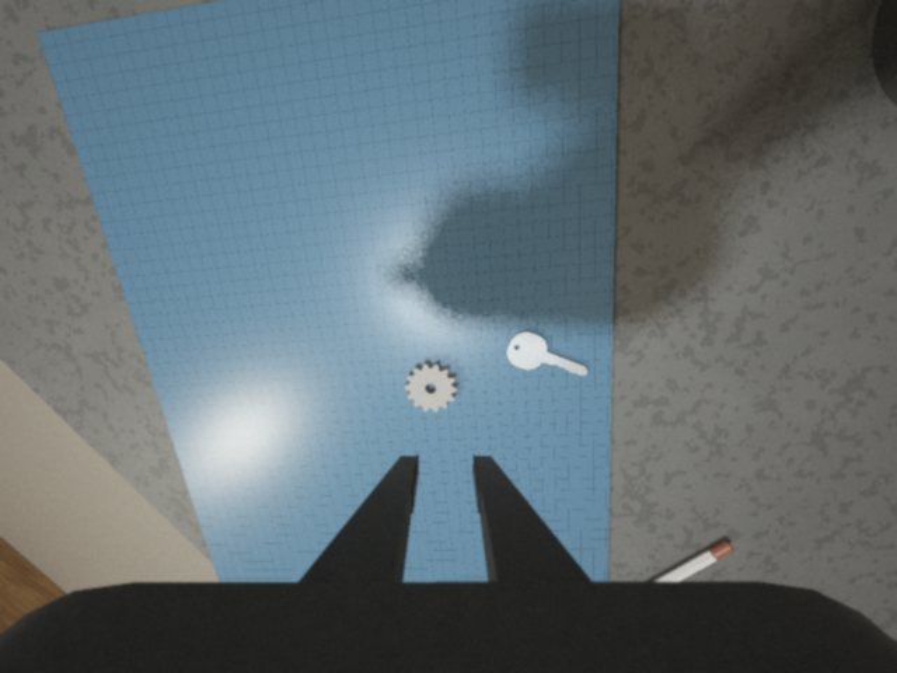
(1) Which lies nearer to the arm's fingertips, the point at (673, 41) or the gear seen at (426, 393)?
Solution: The gear seen at (426, 393).
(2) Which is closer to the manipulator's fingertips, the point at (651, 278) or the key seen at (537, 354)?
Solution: The key seen at (537, 354).
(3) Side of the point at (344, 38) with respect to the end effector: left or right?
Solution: Left.
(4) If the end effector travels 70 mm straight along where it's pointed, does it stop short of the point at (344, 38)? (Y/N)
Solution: Y.
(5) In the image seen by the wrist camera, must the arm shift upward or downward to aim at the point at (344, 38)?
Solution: Up.
